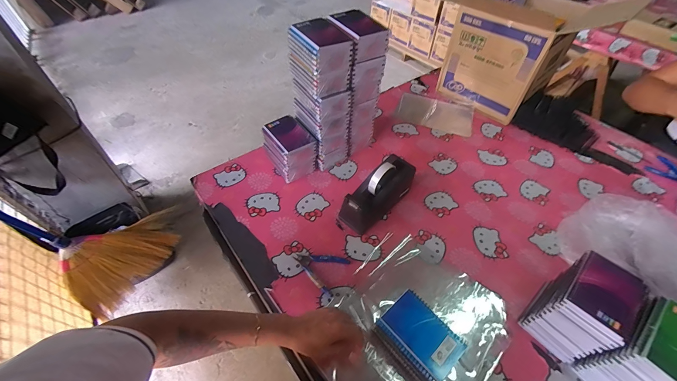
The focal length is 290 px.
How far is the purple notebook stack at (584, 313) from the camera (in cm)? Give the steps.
Edges: (624, 269), (552, 354)
Actual span parallel to the image plane ≈ 19.7 cm
Span in the image = sqrt((624 - 552)^2 + (354 - 269)^2) = 111 px
Distance from the camera = focal length * actual span / span in the image = 290 * 19.7 / 111 = 51.5 cm
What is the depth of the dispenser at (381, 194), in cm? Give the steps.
Edges: (341, 228), (409, 163)
Actual span parallel to the image plane ≈ 22.9 cm
Span in the image = sqrt((409 - 341)^2 + (228 - 163)^2) = 94 px
Distance from the camera = focal length * actual span / span in the image = 290 * 22.9 / 94 = 70.6 cm
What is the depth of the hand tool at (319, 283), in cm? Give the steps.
Edges: (295, 253), (332, 297)
Actual span parallel to the image plane ≈ 12.3 cm
Span in the image = sqrt((332 - 295)^2 + (297 - 253)^2) = 57 px
Distance from the camera = focal length * actual span / span in the image = 290 * 12.3 / 57 = 62.6 cm
